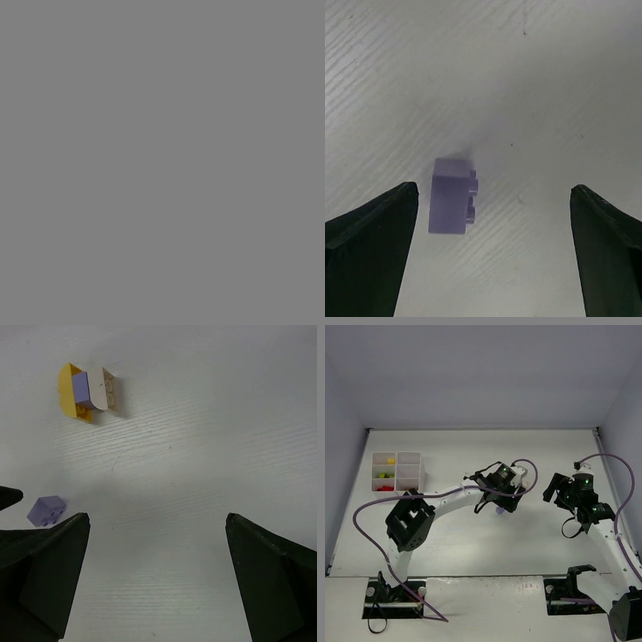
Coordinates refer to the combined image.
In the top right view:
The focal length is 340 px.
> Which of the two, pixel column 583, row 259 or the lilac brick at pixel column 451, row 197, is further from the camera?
lilac brick at pixel column 451, row 197
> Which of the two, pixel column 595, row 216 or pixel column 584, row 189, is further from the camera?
pixel column 584, row 189
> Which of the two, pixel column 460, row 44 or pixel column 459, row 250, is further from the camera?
pixel column 459, row 250
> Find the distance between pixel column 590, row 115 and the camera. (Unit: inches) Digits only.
7.8
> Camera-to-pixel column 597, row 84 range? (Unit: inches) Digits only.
7.6
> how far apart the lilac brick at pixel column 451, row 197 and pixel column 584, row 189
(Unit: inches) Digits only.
2.7
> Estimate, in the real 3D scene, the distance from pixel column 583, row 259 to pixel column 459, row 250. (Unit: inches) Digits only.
4.2
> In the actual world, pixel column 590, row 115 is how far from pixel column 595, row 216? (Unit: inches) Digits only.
4.2
